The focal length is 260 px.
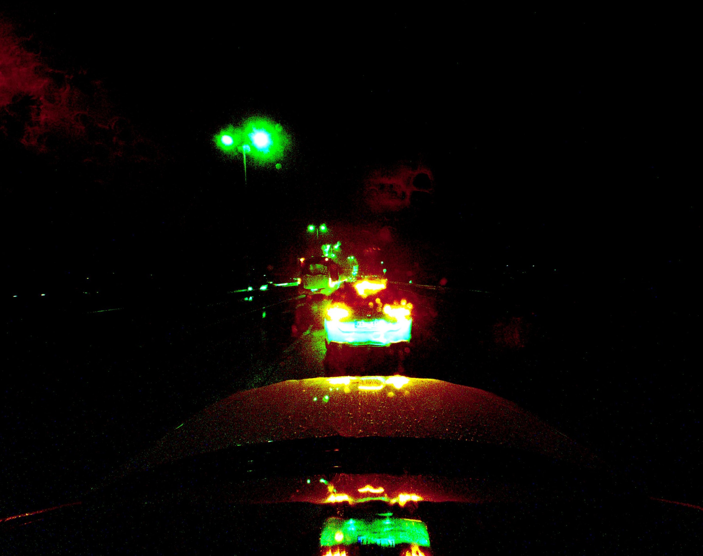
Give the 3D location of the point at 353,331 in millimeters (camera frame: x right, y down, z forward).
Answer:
(-48, 979, 4755)

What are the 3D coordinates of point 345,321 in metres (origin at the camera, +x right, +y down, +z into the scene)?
(-0.19, 0.80, 4.80)

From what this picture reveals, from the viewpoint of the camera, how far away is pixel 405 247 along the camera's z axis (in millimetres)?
49207

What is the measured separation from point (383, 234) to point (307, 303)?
48.4 feet

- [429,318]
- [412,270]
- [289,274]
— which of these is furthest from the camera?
[289,274]

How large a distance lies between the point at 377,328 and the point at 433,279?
32.3 meters

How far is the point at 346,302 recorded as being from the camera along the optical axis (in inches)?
191

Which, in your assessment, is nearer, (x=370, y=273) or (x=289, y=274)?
(x=370, y=273)

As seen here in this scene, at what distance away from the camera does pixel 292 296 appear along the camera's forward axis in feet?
72.1

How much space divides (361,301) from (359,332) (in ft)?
1.82

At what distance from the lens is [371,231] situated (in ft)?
15.6

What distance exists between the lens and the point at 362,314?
15.6ft

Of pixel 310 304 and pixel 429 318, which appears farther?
pixel 310 304

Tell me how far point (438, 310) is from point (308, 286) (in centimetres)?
997

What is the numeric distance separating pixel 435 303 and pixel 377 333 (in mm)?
10409

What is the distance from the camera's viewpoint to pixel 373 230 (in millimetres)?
4644

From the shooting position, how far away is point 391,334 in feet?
15.4

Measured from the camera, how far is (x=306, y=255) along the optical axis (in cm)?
1879

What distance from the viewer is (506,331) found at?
714 centimetres

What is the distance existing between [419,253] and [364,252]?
34.3m

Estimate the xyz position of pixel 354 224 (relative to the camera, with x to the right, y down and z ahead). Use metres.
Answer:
(-0.04, -0.92, 4.76)

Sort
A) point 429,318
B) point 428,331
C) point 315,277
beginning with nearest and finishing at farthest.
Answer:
point 428,331
point 429,318
point 315,277

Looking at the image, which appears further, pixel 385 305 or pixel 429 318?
pixel 429 318
